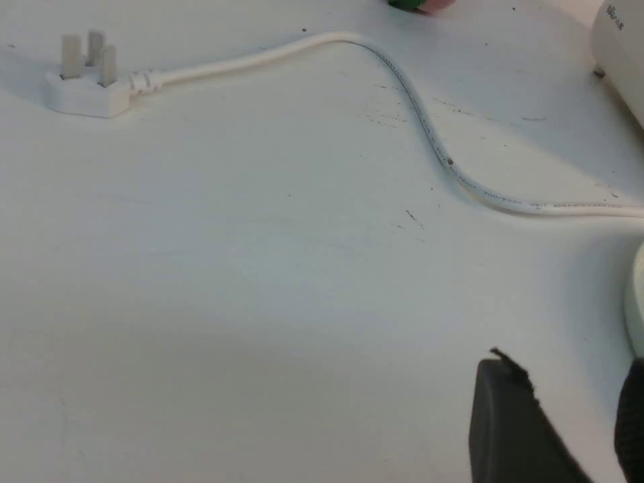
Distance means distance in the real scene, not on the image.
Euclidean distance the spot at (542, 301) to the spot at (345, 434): 5 in
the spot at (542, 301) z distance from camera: 12 in
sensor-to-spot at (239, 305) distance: 9 in
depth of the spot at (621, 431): 4 in
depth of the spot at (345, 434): 8 in
